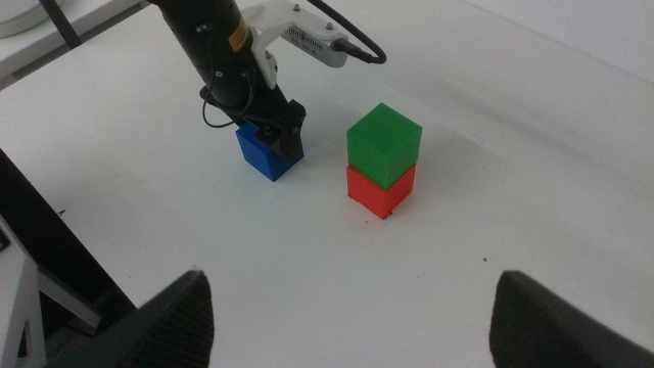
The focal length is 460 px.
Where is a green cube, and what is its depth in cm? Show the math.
Pixel: (384, 136)
Opposite edges: (362, 173), (403, 116)
Size in pixels = √((403 − 362)² + (173 − 116)²) = 70 px
Physical size ≈ 6.8 cm
Depth = focal length × physical size / size in pixels = 460 × 6.8 / 70 = 44.7 cm
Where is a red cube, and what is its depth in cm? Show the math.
Pixel: (380, 199)
Opposite edges: (348, 192), (410, 190)
Size in pixels = √((410 − 348)² + (192 − 190)²) = 62 px
Physical size ≈ 6.5 cm
Depth = focal length × physical size / size in pixels = 460 × 6.5 / 62 = 48.2 cm
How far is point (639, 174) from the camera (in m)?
0.49
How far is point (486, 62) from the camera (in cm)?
60.0
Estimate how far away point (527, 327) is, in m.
0.10
